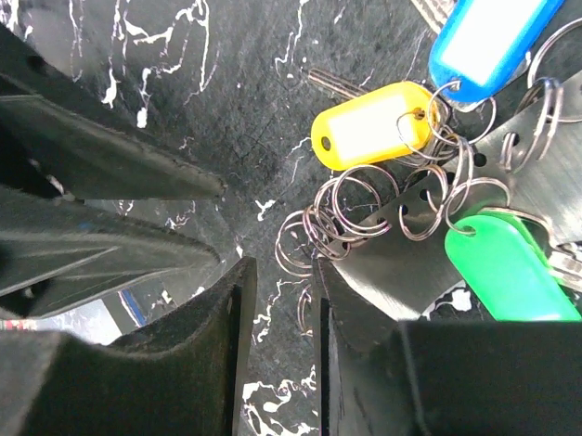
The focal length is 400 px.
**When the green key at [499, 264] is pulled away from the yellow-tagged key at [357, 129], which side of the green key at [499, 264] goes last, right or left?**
left

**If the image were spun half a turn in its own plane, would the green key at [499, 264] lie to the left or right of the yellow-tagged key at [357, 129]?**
left

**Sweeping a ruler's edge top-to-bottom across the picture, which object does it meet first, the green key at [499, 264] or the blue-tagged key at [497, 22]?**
the blue-tagged key

